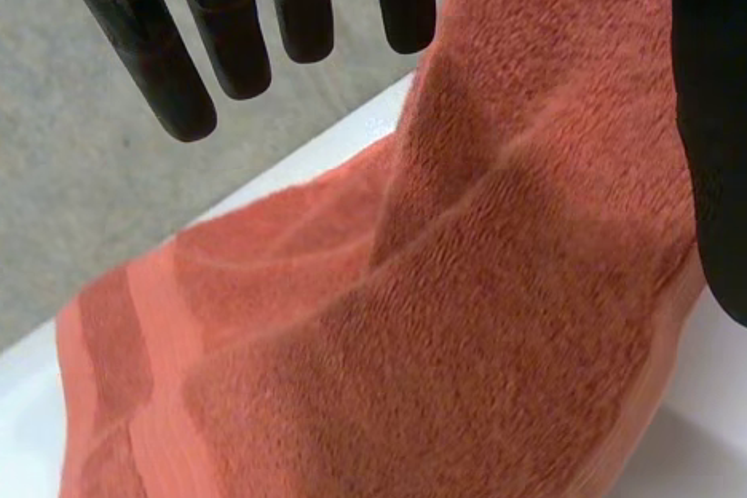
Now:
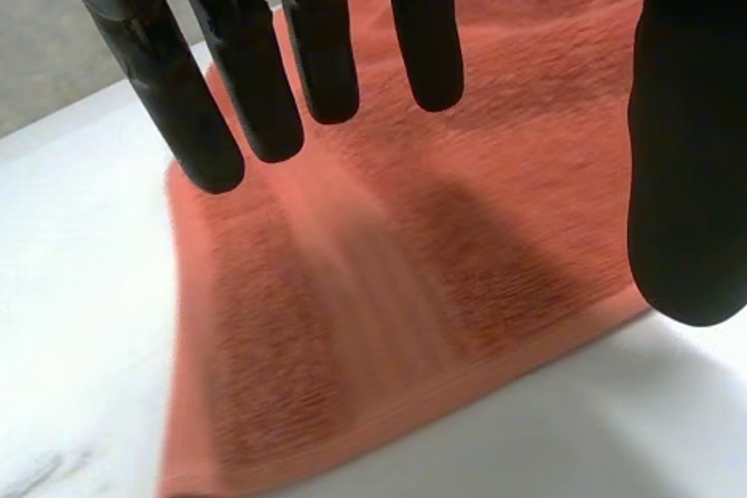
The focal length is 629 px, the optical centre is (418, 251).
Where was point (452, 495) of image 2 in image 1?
out of view
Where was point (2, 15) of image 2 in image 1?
[10, 223]
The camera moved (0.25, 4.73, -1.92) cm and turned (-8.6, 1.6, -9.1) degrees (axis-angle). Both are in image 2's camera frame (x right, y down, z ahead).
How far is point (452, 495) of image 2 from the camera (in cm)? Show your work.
Match in image 1: out of view, so can't triangulate
Estimated depth ≈ 17.6 cm
